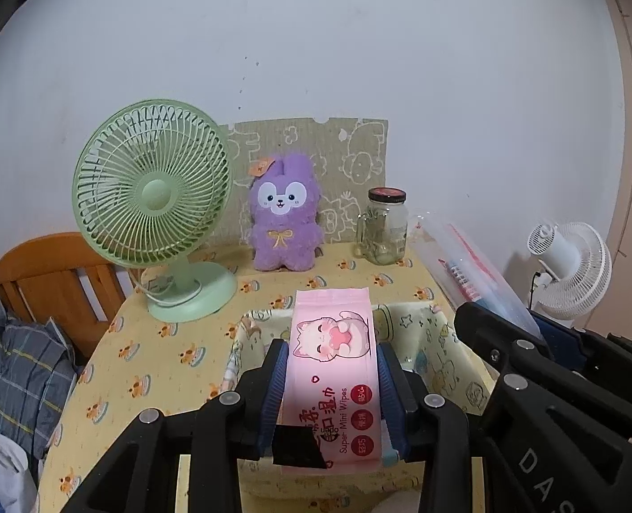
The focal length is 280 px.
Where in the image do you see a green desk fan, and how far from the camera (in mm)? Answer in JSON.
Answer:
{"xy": [156, 201], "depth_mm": 273}

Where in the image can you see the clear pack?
(465, 263)

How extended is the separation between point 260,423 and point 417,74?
64.5 cm

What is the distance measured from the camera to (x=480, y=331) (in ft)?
0.307

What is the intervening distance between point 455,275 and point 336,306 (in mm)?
61

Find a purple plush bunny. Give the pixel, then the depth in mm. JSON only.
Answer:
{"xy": [286, 218], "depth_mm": 487}

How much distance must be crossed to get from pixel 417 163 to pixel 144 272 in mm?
670

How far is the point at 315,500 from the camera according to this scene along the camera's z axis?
0.166m

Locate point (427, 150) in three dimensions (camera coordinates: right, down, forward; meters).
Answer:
(0.247, -0.244, 0.551)

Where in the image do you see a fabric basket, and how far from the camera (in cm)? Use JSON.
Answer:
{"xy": [442, 366], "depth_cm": 21.8}

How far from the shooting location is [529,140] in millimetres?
540

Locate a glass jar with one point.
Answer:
(384, 227)

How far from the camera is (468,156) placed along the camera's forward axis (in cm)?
56.0

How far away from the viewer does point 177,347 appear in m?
0.341

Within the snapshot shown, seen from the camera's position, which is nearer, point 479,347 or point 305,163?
point 479,347

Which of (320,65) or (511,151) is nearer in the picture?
(320,65)

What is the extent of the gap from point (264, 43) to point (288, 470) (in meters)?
0.622

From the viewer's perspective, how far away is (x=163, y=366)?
30.8 cm

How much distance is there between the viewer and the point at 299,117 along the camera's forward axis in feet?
1.652

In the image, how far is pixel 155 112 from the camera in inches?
9.67

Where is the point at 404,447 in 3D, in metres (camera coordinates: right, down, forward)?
(0.024, 0.053, 0.060)

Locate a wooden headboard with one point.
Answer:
(54, 277)
